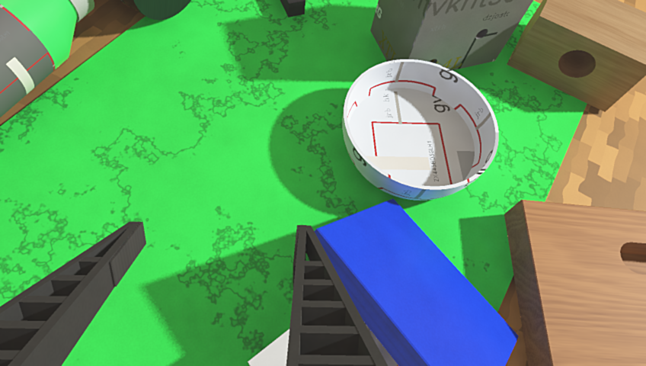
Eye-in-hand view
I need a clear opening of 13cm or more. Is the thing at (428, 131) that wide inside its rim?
no

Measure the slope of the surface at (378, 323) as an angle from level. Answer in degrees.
around 54°

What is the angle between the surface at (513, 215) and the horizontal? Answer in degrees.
around 90°

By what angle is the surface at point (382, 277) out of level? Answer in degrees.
around 36°

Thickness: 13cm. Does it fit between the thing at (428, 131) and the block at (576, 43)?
no

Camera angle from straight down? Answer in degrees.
around 28°

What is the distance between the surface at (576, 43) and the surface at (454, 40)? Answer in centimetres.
around 8cm

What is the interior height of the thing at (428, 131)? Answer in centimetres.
around 2cm

